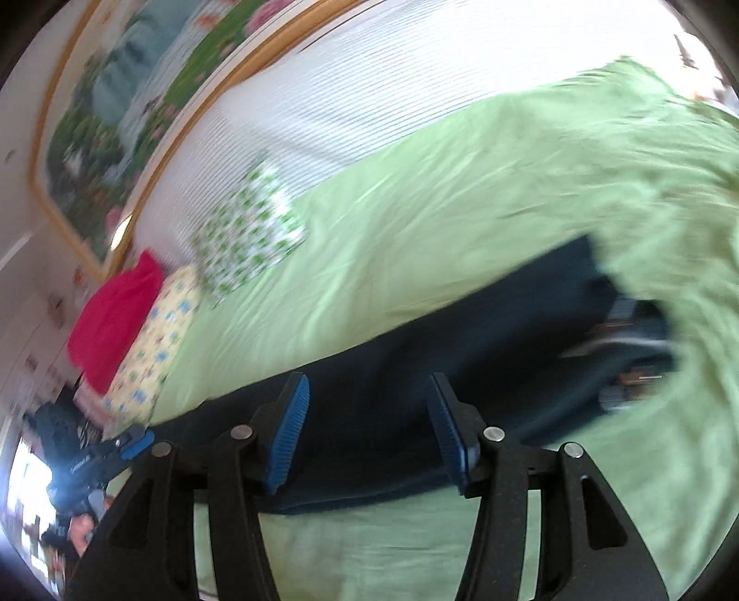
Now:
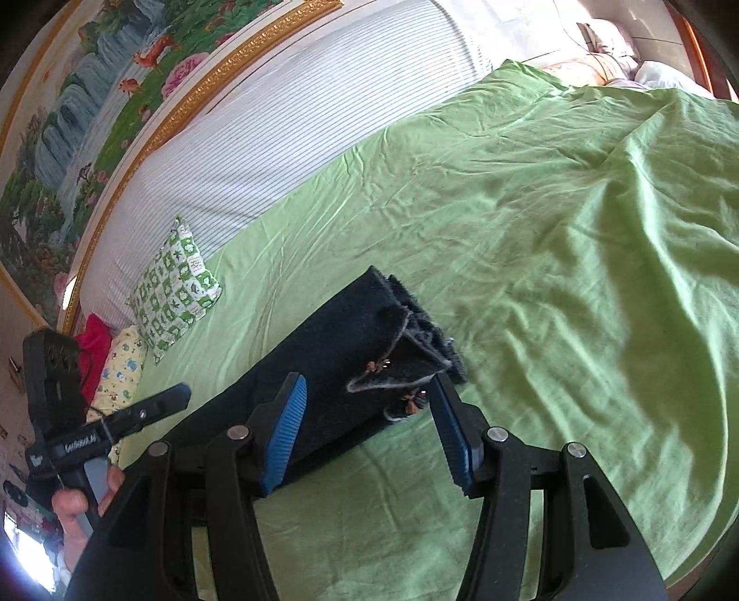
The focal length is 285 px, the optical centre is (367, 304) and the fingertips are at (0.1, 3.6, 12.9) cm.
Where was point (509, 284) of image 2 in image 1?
[695, 281]
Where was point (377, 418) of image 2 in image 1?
[589, 407]
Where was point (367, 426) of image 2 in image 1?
[577, 416]
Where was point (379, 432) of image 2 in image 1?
[590, 426]
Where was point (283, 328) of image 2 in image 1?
[409, 284]
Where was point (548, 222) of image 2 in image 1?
[715, 230]
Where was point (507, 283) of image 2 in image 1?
[693, 280]
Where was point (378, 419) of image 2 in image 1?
[589, 408]
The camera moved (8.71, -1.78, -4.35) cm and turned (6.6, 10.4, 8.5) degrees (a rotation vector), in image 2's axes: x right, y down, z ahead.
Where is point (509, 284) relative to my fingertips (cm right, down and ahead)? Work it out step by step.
In image 1: (695, 281)
Lens distortion: too large to triangulate
Depth by eye ≈ 15.3 cm
Right of the camera ≈ 8.4 cm
Down from the camera ≈ -1.2 cm
Offset = (right, down, depth) - fingertips = (8.4, -1.2, 15.3) - (0.1, 3.6, 12.9) = (8.3, -4.8, 2.4) cm
Is that point where the fingertips would close? no
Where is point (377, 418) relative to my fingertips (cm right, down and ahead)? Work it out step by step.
In image 1: (589, 407)
Lens distortion: too large to triangulate
Depth by eye ≈ 14.4 cm
Right of the camera ≈ 0.6 cm
Down from the camera ≈ 6.1 cm
Offset = (right, down, depth) - fingertips = (0.6, 6.1, 14.4) - (0.1, 3.6, 12.9) = (0.5, 2.5, 1.5) cm
Is that point where the fingertips would close? no
